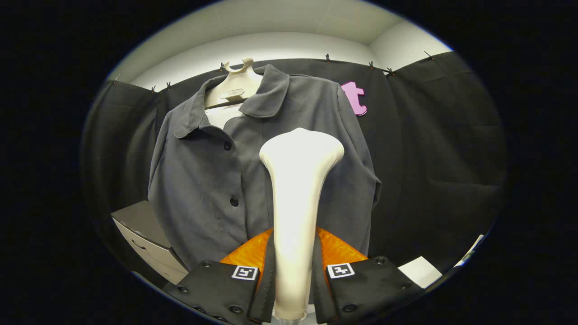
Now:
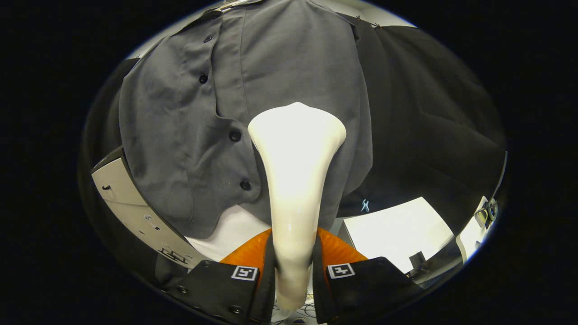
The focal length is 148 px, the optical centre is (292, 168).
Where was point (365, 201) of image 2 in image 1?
hidden
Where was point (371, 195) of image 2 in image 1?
hidden
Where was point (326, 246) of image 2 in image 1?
on the gripper
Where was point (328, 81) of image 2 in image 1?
hidden
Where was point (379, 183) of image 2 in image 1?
[388, 251]
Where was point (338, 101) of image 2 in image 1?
hidden
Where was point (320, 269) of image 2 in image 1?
on the gripper
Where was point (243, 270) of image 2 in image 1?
on the gripper
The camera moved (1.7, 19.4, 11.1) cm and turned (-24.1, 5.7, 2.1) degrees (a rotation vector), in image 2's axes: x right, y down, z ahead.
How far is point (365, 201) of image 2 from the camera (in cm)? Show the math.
Match in image 1: hidden, so can't triangulate
Depth by eye ~ 115.9 cm
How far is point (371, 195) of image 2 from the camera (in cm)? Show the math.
Match in image 1: hidden, so can't triangulate
Depth by eye ~ 110.5 cm
